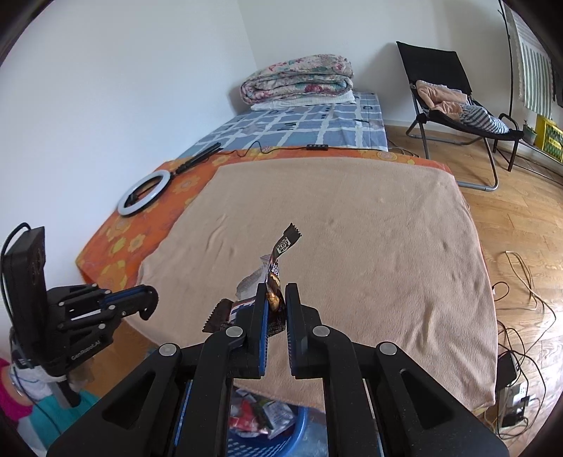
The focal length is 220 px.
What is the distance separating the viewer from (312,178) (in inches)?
19.63

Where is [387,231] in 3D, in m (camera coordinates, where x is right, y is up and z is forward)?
(0.193, 0.003, 0.346)

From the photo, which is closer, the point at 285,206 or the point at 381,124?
the point at 285,206

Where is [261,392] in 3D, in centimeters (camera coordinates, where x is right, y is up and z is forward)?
(-1.9, -19.9, 21.8)

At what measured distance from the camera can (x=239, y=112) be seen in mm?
1422

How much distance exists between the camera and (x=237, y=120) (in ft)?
4.11

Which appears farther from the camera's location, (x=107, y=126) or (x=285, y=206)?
(x=107, y=126)

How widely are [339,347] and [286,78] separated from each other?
1436 millimetres

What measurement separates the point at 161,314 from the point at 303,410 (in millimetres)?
280

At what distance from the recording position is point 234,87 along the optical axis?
131.1cm

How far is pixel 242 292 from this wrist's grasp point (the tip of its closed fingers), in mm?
24

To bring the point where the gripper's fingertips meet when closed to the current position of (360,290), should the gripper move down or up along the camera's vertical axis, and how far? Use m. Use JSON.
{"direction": "down", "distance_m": 0.045}

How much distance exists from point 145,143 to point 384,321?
108.2cm

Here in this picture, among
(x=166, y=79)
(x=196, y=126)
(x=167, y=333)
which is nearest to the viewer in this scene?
(x=167, y=333)

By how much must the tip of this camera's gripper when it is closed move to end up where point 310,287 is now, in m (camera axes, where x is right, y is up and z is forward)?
(0.048, -0.042, 0.177)

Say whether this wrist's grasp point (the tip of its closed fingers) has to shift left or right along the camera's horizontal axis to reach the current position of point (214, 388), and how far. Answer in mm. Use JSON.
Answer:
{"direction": "left", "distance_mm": 19}

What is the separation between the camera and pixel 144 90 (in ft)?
2.31

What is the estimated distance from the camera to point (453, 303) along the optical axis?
227mm

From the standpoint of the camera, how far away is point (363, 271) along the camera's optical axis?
30.5 centimetres

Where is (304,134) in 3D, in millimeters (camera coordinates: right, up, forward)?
(111, 396, 800)

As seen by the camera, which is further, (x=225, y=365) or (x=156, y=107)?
(x=156, y=107)

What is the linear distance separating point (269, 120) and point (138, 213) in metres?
0.81

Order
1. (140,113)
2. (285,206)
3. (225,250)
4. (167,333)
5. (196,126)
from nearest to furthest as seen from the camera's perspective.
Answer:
(167,333) < (225,250) < (285,206) < (140,113) < (196,126)

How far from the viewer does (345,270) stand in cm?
31.2

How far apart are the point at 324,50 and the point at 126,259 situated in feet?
6.20

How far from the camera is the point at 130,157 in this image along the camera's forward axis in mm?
750

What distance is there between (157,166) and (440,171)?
1127 millimetres
